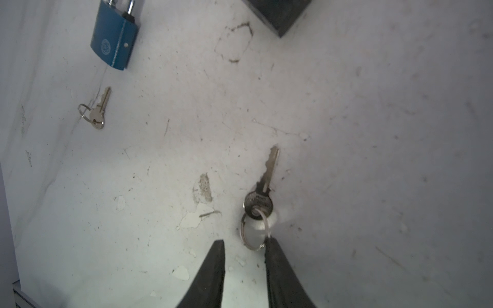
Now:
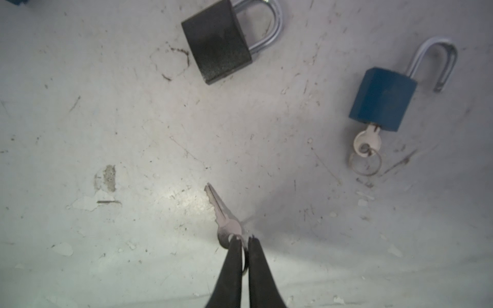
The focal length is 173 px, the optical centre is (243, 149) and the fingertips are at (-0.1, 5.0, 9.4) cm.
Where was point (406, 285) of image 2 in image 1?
out of view
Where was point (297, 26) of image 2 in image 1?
out of view
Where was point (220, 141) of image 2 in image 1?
[313, 98]
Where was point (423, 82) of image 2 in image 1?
out of view
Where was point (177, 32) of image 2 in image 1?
[232, 11]
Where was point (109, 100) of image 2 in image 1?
[190, 110]
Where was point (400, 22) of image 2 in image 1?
out of view
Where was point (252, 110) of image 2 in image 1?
[347, 38]
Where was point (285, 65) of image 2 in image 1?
out of view
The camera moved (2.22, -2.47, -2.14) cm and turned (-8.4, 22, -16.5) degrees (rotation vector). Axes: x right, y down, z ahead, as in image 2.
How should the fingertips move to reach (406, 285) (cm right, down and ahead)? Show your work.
In image 1: out of view, so can't triangulate
Depth ≈ 10.9 cm
Right of the camera ≈ 10.3 cm
Down from the camera ≈ 8.1 cm
From the fingertips = (right, down, depth) - fingertips = (10.3, 8.1, 10.9) - (-0.1, 5.0, 9.4) = (10.4, 3.1, 1.5) cm
Between the fingers? no
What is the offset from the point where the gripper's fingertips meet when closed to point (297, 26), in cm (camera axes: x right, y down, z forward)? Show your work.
In image 1: out of view, so can't triangulate
Depth ≈ 9.6 cm
Right of the camera ≈ 3.0 cm
Down from the camera ≈ -6.3 cm
From the fingertips = (right, down, depth) - fingertips = (3.0, -6.3, 9.6) - (-0.1, 5.0, 9.4) = (3.1, -11.3, 0.2) cm
Between the fingers? no
